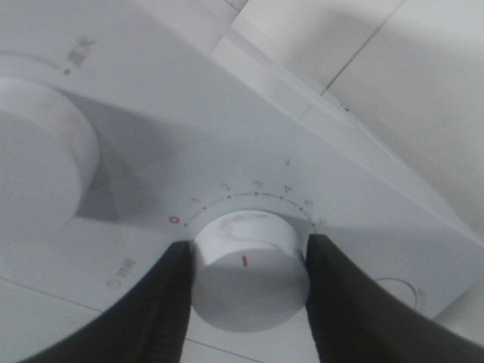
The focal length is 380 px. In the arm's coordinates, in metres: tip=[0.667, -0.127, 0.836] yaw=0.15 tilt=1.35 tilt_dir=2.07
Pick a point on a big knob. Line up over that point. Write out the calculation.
Big knob: pixel (37, 159)
Going straight down, the gripper lands at: (243, 266)
Error right in the picture ≈ 0.012 m, after correcting for the viewing angle (in raw pixels, the point is left of the landing spot)
Error up in the picture ≈ -0.001 m
Picture right, in the arm's axes = (cos(yaw), sin(yaw)) = (cos(0.15), sin(0.15)) = (0.989, 0.149)
Picture up, in the arm's axes = (-sin(yaw), cos(yaw)) = (-0.149, 0.989)
Move = error right × picture right + error up × picture up = 0.012 × (0.989, 0.149) + (-0.001) × (-0.149, 0.989) = (0.012, 0.001) m
New position = tip + move = (0.667, -0.127) + (0.012, 0.001) = (0.679, -0.126) m
Length of the move = √(0.012² + 0.001²) = 0.012 m
Lined up already (within 0.02 m)? 0.012 < 0.02, so yes
